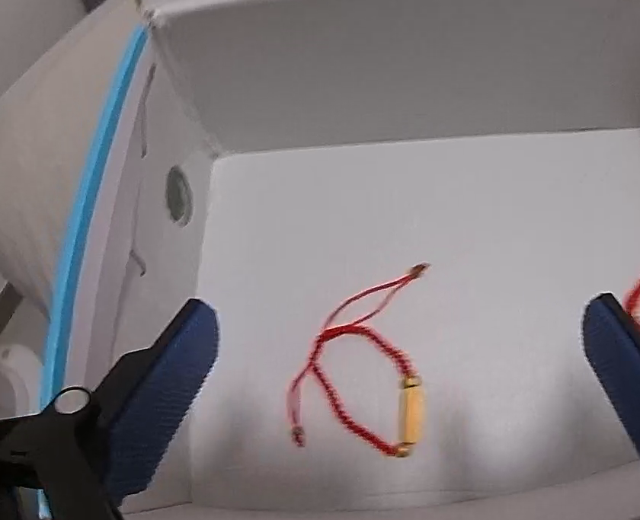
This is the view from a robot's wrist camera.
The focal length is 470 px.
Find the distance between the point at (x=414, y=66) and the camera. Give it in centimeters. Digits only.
23.9
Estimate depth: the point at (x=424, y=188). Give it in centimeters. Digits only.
28.1
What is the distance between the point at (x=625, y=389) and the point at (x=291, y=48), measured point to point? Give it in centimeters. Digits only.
21.9
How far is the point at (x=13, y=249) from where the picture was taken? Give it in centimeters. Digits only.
34.3
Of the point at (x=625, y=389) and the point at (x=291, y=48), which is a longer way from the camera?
point at (x=291, y=48)
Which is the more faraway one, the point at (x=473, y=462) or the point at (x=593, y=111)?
point at (x=593, y=111)
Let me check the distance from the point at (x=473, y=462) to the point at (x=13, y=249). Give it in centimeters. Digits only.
37.7
